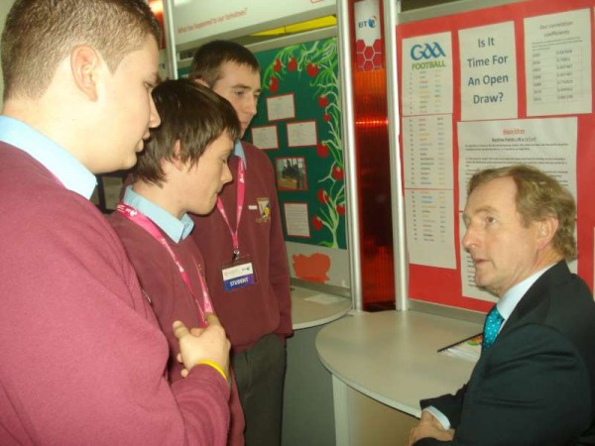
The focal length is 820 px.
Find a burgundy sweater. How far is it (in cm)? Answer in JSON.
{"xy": [261, 249], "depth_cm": 249.0}
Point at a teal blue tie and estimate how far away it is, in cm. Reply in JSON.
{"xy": [491, 328], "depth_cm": 211.5}
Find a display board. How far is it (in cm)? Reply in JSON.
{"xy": [306, 155], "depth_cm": 308.4}
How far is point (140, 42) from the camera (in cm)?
161.2
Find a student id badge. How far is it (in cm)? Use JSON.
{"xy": [238, 274], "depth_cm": 238.0}
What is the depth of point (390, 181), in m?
2.853
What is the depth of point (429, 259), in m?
2.768
